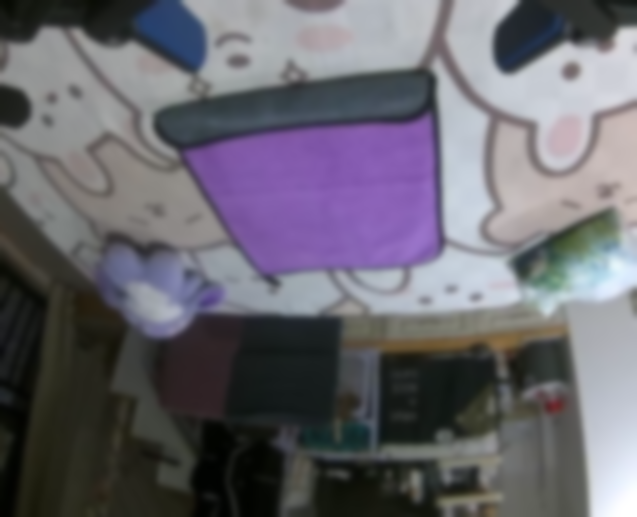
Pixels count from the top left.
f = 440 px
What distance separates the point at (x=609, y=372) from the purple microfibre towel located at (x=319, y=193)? 83.2 inches.
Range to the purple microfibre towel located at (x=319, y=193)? 20.6 inches.
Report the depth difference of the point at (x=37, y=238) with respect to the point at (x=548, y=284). 68.5 inches.
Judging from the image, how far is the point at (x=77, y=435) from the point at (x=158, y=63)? 123.4 inches.
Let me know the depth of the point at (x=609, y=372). 72.6 inches.
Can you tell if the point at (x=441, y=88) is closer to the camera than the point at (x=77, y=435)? Yes.
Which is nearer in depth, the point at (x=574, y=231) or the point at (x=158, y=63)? The point at (x=158, y=63).
